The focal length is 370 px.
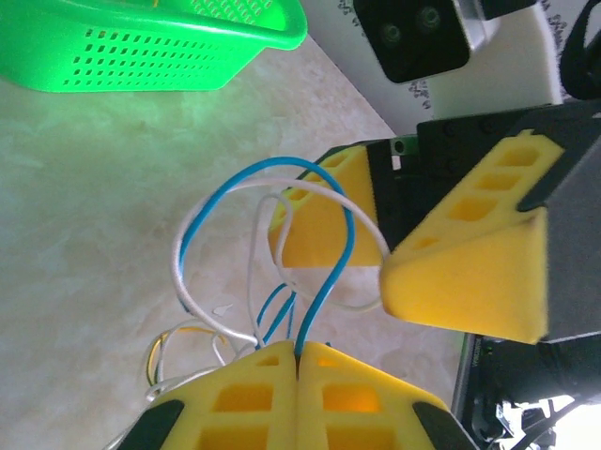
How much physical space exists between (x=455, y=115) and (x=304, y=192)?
68 millimetres

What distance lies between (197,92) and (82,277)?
20.7 centimetres

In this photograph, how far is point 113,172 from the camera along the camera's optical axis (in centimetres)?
24.8

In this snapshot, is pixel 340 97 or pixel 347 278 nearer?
pixel 347 278

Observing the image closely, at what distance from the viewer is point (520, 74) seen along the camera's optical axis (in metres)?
0.127

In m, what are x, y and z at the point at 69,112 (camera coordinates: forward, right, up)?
(0.250, -0.154, 0.079)

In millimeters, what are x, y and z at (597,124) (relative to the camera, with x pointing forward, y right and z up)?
(94, 78, 27)

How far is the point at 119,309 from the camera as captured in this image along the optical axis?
208 millimetres

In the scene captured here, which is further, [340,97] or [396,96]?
[396,96]

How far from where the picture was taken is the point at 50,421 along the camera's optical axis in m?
0.166

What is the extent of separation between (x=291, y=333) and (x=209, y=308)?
0.214 ft

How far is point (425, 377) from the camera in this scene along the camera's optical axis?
0.336 metres

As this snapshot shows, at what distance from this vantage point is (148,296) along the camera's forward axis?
0.727 ft

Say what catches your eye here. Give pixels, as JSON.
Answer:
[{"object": "blue cable", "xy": [322, 300]}, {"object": "yellow strand", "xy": [159, 338]}, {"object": "white cable", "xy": [176, 272]}]

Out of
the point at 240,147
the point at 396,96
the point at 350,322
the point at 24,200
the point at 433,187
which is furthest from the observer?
the point at 396,96

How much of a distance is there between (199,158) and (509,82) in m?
0.231

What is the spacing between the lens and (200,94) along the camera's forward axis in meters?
0.341

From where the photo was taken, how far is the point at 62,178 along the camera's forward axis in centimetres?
22.5
